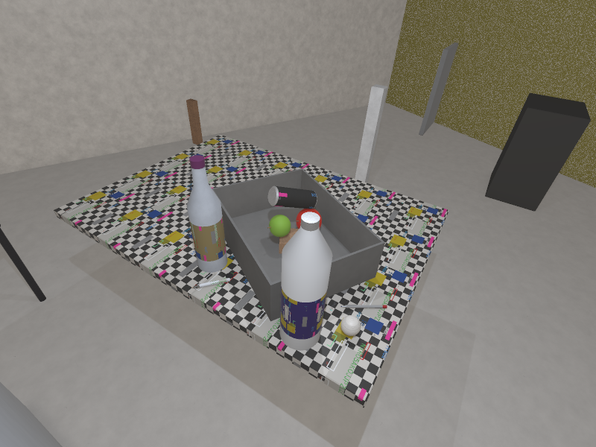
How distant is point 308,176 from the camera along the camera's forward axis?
1.013 meters

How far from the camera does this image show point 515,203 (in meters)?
2.401

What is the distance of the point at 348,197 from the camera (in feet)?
3.739

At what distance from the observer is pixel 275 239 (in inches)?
36.97

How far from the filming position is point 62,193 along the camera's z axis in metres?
2.245

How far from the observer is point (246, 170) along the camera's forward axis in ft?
4.114

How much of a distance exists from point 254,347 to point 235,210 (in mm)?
704

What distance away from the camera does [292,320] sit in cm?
61.7

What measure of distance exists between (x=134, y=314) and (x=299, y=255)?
4.246 ft

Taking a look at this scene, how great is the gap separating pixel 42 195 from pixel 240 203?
199.1cm

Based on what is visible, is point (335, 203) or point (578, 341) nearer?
point (335, 203)

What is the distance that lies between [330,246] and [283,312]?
0.341 m

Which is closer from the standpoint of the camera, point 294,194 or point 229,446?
point 294,194

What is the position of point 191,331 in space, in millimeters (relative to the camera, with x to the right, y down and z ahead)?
(-477, 484, 1448)

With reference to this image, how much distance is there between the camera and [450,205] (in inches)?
93.42

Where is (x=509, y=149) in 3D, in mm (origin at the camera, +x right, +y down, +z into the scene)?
(1463, -513, 2247)

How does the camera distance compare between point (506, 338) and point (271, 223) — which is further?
point (506, 338)
